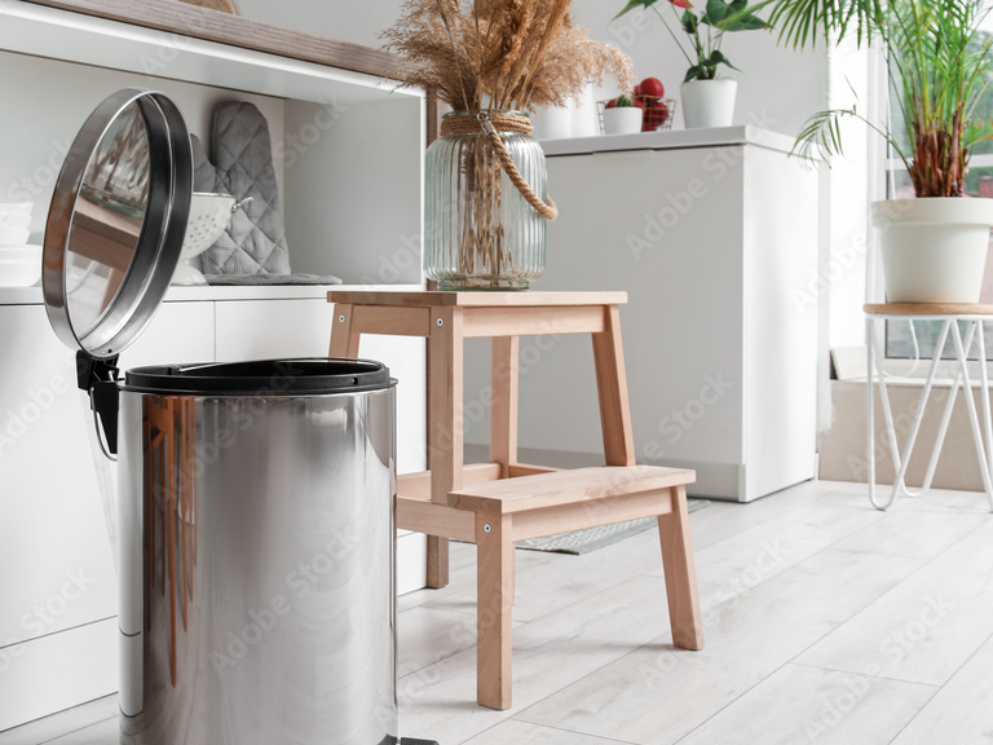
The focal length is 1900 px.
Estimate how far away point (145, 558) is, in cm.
227.4
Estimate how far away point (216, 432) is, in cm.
220.8
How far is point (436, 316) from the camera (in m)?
2.641
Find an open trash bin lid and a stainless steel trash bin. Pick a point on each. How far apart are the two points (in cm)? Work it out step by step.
Open trash bin lid: pixel (117, 223), depth ≈ 243.8 cm
Stainless steel trash bin: pixel (228, 519), depth ≈ 221.8 cm
Offset across the image ≈ 40.2 cm
Depth offset = 243.8 - 221.8 = 22.0 cm
Straight-line distance = √(offset across the image² + depth offset²) = √(40.2² + 22.0²) = 45.8 cm
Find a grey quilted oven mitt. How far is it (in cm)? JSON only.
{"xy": [242, 183], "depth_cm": 320.2}
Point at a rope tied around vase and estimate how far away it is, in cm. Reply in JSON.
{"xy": [502, 149], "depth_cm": 270.5}
